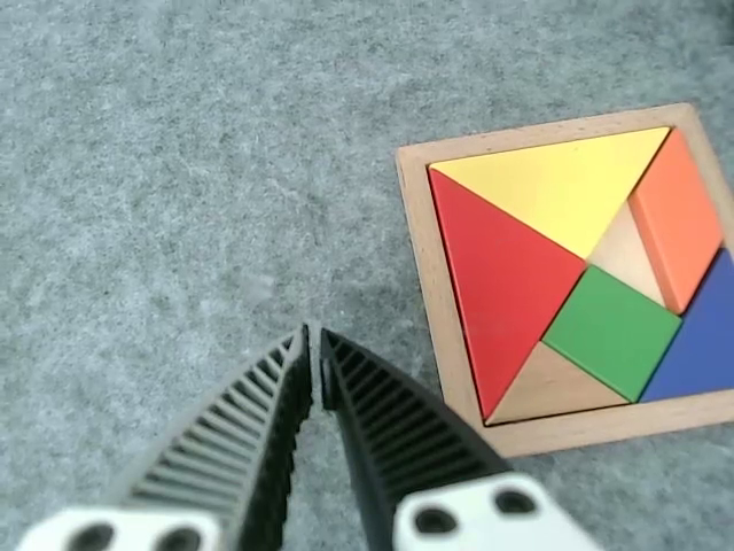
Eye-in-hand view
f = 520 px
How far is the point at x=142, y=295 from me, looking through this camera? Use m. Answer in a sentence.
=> The estimated depth of the point at x=142, y=295 from the camera is 0.186 meters.
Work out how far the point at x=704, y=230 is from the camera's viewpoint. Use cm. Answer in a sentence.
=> Looking through the camera, the point at x=704, y=230 is about 18.8 centimeters away.
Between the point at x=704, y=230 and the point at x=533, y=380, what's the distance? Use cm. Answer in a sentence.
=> The actual distance between the point at x=704, y=230 and the point at x=533, y=380 is close to 8.5 centimeters.
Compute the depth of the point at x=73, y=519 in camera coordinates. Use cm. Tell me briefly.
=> The point at x=73, y=519 is at a depth of 7.2 centimeters.
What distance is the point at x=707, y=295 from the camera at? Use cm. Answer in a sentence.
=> The camera sees the point at x=707, y=295 at a depth of 18.2 centimeters.
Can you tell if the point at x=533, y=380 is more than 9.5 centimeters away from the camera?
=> yes
